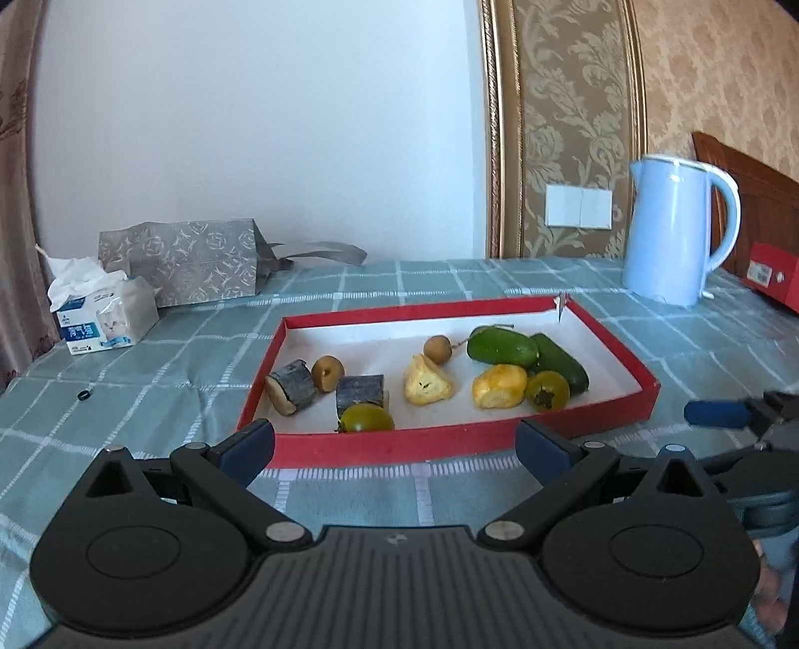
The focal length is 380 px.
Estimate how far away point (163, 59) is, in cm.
58.0
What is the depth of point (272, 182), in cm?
74.7
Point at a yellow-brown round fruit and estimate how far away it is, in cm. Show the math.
Location: (325, 373)
Opposite edges: (317, 388), (336, 358)
Span in the image = √((336 − 317)² + (388 − 358)²) = 36 px
Actual span ≈ 3.0 cm
Depth = focal length × actual span / span in the image = 380 × 3.0 / 36 = 31.7 cm
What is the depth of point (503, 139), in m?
0.644
